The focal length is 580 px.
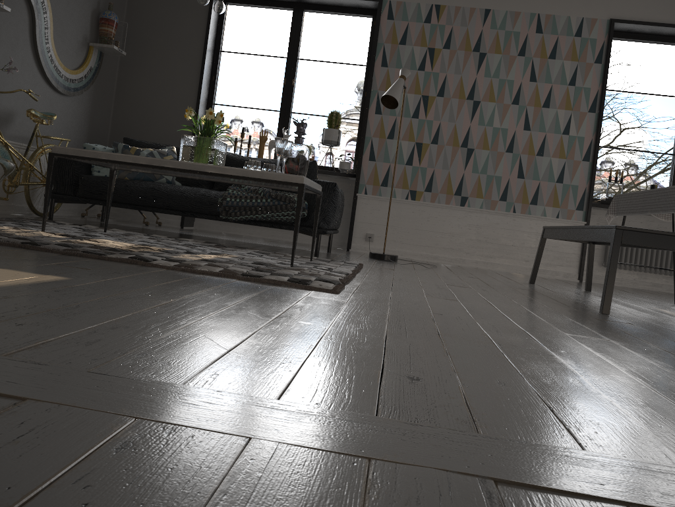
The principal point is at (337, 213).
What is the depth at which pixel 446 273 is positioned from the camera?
4.47 m

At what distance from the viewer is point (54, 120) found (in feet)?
17.5

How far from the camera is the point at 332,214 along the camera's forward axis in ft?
14.7

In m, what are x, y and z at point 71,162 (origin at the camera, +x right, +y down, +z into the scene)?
(-2.11, -0.40, 4.62)

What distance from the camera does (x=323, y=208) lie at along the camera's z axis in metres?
4.39

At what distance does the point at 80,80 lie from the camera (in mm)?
5595

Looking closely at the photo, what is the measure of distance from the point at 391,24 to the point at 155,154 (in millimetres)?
2788

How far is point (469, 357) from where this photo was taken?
4.82ft

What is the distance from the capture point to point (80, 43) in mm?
5597

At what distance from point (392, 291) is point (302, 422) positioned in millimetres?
1936

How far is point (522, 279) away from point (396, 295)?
106 inches

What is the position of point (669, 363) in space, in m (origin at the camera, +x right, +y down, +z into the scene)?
(0.99, 0.45, 1.75)

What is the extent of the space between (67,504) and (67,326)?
76cm

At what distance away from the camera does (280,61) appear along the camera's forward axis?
37.8 m

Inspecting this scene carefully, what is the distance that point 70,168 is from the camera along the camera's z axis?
15.1ft

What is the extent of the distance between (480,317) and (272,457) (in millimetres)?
1665

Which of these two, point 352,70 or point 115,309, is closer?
point 115,309

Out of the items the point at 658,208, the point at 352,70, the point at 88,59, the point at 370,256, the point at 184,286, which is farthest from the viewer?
the point at 352,70

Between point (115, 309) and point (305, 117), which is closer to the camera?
point (115, 309)

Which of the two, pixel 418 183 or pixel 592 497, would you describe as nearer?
pixel 592 497

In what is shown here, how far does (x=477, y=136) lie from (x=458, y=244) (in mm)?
1106

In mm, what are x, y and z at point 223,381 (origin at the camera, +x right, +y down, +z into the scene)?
(-195, 286, 996)

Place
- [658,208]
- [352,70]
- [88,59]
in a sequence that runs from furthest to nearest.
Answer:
[352,70] → [88,59] → [658,208]
